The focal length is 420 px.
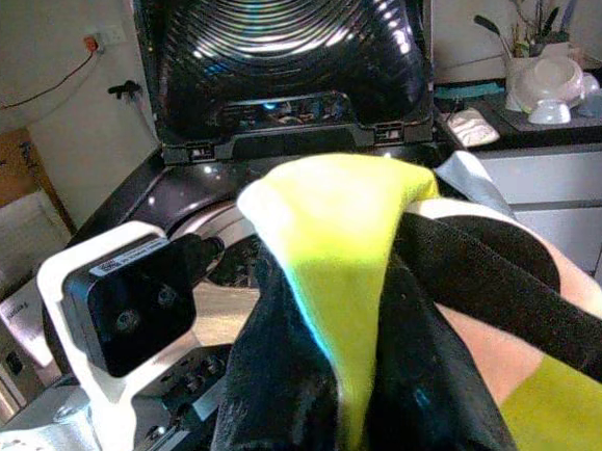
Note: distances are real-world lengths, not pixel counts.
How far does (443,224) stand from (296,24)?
62.7cm

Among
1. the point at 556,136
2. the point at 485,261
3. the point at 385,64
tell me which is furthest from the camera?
the point at 556,136

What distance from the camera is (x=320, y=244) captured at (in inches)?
2.62

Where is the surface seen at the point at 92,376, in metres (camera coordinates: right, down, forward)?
(-0.073, 0.053, 0.146)

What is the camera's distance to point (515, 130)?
1084mm

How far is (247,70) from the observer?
681 mm

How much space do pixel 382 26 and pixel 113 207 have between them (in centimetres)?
50.9

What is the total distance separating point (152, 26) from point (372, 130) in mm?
396

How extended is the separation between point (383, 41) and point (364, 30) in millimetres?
32

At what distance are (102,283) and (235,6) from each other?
620 mm

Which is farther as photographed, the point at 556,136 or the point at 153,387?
the point at 556,136

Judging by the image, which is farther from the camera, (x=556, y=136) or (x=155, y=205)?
(x=556, y=136)

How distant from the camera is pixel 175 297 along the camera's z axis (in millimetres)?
169

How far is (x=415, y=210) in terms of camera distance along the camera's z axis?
103 mm

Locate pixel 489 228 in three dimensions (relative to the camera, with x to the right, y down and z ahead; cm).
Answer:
(5.0, 0.1, 11.1)

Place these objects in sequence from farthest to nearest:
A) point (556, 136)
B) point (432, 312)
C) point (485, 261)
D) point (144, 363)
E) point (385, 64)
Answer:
point (556, 136) > point (385, 64) > point (144, 363) > point (485, 261) > point (432, 312)

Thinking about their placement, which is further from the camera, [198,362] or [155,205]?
[155,205]

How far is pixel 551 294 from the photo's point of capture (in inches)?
3.75

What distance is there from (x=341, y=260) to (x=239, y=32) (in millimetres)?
676

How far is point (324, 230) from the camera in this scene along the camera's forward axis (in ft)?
0.226

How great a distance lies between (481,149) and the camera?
1090 mm

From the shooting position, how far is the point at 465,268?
0.094 m

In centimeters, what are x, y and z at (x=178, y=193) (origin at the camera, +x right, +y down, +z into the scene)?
(-21.8, -5.6, 74.5)
